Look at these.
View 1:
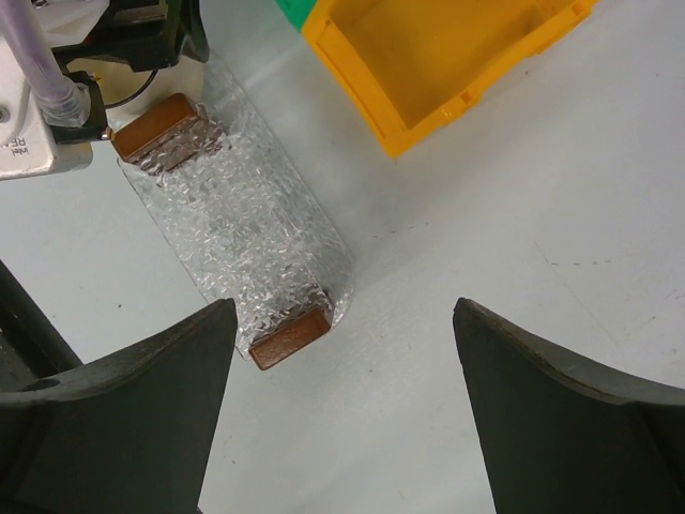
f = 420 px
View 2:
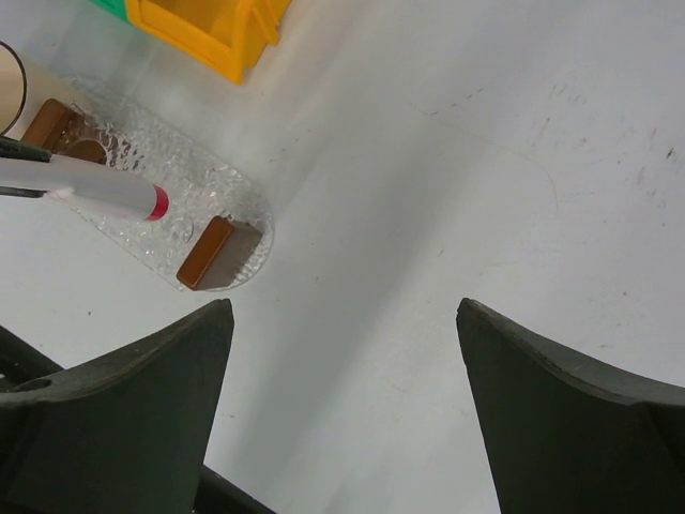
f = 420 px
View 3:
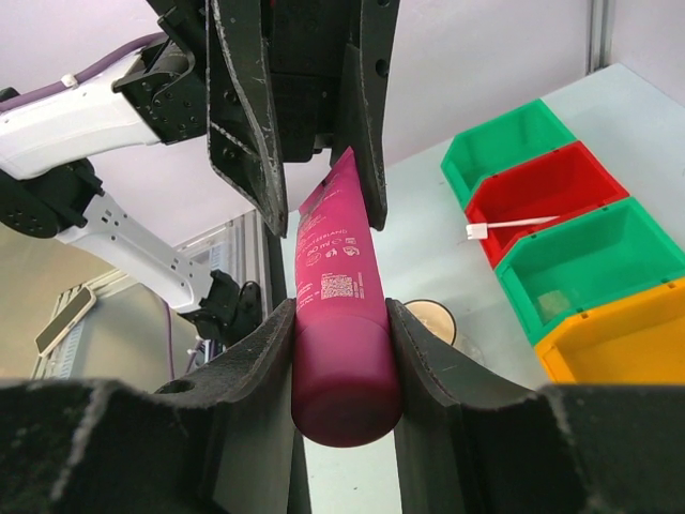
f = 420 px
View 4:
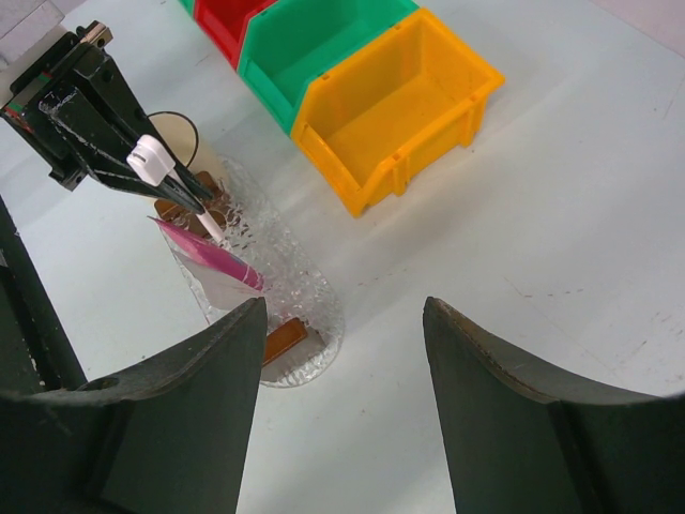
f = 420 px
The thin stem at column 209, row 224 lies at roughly 344 millimetres from the camera.
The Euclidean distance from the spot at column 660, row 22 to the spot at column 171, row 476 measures 579 millimetres.
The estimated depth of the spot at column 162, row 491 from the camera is 70 millimetres.
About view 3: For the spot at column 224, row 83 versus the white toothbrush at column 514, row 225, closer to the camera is the spot at column 224, row 83.
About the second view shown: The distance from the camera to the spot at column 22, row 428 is 54 millimetres.
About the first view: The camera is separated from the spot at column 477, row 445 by 379 millimetres.
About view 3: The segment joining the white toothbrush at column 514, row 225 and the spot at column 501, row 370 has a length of 204 millimetres.
